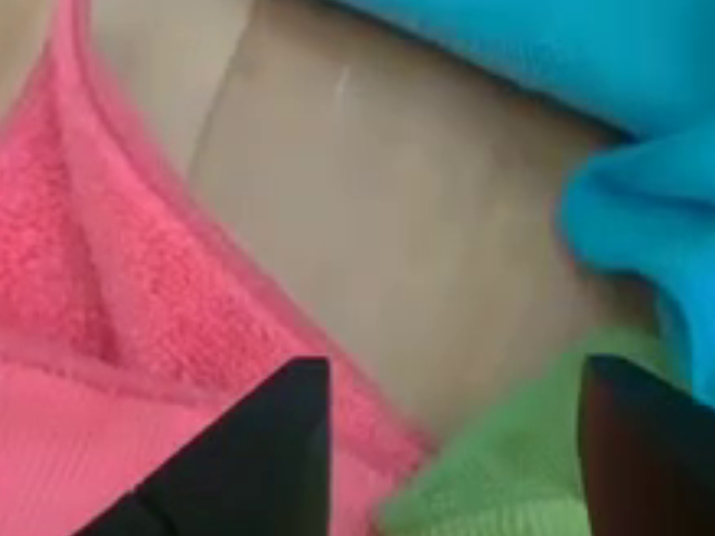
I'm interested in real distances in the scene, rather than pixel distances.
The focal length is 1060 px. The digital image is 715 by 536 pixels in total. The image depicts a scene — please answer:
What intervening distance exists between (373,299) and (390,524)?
60 mm

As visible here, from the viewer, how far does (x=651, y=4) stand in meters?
0.260

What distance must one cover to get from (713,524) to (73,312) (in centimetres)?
15.6

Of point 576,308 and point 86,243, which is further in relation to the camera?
point 576,308

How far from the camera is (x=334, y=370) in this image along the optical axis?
0.711 feet

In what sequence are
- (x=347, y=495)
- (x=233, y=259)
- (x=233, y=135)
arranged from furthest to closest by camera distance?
(x=233, y=135)
(x=233, y=259)
(x=347, y=495)

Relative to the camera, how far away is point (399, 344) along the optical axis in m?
0.233

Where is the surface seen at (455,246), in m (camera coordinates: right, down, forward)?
(0.023, -0.005, 0.246)

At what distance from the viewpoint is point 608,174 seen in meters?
0.243

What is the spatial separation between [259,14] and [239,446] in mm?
195

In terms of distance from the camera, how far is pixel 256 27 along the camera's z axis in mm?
260

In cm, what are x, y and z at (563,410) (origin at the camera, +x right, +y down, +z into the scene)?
(4.2, 2.9, 21.9)

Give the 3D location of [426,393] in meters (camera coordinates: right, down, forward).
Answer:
(0.015, 0.027, 0.229)

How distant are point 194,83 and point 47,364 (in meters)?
0.081

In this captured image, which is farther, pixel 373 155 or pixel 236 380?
pixel 373 155

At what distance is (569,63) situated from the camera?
254 mm

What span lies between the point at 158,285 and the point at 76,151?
0.116ft

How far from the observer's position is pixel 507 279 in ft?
0.805

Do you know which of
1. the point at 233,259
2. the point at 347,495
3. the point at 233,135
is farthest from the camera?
the point at 233,135

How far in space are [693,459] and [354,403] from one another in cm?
13.7

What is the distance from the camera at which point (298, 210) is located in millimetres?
241

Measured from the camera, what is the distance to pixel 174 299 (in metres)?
0.209

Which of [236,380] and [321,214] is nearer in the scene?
[236,380]
